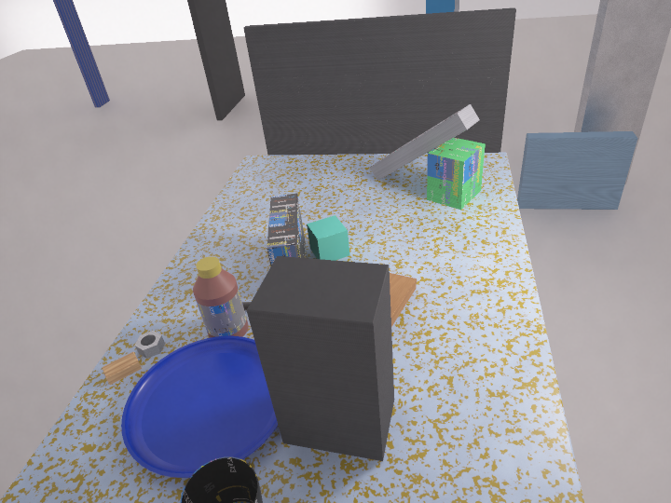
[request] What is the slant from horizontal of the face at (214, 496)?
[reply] 83°
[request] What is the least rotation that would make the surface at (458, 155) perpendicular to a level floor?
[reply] 89°
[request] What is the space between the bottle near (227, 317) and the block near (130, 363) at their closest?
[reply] 9.5 centimeters
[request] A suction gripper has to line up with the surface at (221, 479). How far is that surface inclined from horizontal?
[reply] 84°
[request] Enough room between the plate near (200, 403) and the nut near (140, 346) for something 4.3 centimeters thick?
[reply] No
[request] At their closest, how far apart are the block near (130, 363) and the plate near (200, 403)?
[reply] 2.7 centimeters
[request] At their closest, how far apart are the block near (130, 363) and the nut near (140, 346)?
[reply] 0.7 centimeters
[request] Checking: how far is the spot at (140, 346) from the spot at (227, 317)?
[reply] 13.1 centimeters
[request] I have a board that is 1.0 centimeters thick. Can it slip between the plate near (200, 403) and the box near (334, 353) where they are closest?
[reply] No
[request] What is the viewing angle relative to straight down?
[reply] 54°
